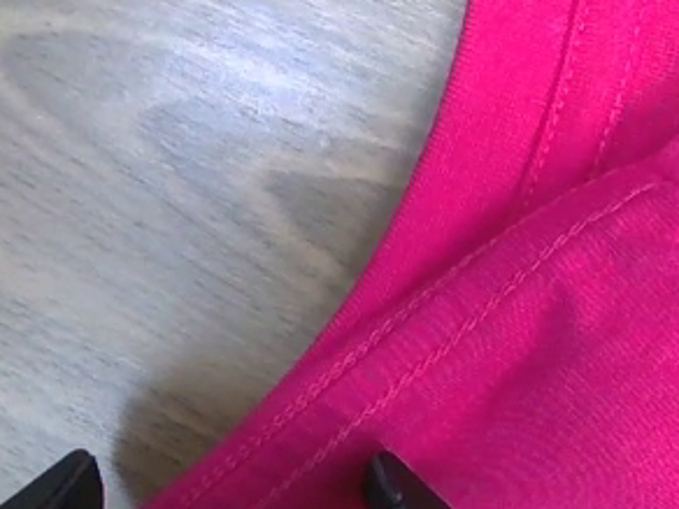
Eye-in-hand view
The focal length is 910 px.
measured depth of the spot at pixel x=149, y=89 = 15.0 centimetres.
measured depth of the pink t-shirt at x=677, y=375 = 14.5 centimetres.
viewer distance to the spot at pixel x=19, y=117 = 15.1 centimetres.
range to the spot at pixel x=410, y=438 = 14.7 centimetres.
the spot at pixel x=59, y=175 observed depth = 15.1 centimetres.
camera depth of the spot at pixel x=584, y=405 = 14.5 centimetres.
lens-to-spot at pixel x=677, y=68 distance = 14.7 centimetres.
